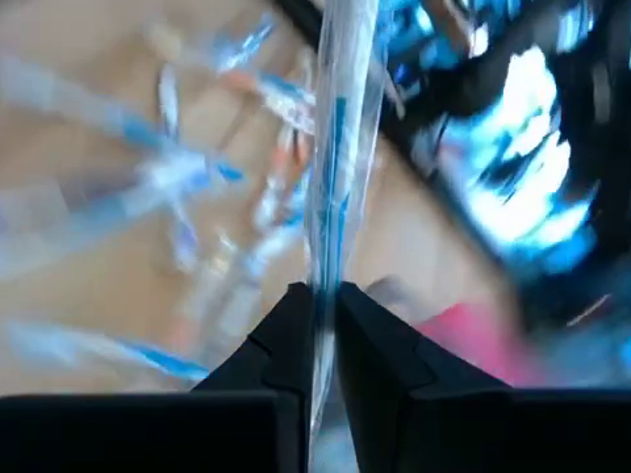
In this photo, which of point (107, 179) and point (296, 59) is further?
point (296, 59)

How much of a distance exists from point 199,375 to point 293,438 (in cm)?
24.6

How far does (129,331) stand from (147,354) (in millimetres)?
18

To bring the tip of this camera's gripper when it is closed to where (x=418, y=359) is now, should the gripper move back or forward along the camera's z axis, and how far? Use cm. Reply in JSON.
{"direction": "back", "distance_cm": 4.2}

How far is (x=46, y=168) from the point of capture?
0.256 m

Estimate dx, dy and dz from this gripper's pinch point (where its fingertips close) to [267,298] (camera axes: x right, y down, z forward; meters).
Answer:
(-0.044, 0.034, 0.244)

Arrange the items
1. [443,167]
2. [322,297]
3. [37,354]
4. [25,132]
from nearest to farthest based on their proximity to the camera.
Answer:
[322,297], [37,354], [25,132], [443,167]

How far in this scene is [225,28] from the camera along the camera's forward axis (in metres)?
0.452

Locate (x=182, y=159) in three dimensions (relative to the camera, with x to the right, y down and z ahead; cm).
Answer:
(-10.7, -6.1, 33.6)

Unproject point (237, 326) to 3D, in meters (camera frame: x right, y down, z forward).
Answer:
(-0.058, 0.067, 0.315)

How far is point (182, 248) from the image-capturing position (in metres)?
0.307

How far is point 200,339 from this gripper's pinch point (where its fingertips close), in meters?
0.205

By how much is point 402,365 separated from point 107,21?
379 millimetres

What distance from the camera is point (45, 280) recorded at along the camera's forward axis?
9.20 inches

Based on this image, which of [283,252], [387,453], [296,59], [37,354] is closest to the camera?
[387,453]

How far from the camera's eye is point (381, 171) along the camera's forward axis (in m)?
0.600

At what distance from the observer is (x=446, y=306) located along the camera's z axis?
1.942 ft

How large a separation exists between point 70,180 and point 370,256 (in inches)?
12.74

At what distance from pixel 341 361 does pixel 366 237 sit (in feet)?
1.358

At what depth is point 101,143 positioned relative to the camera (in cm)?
29.0

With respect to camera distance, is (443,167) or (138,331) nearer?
(138,331)

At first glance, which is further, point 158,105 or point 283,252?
point 283,252

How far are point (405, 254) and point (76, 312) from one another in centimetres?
40.7

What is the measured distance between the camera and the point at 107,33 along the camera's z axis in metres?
0.332

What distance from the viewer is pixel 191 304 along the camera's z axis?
0.972 feet

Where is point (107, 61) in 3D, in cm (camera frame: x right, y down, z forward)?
(-16.2, -13.7, 32.1)

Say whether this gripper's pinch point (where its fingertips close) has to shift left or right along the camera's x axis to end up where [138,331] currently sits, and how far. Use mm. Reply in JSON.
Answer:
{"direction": "left", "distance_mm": 115}
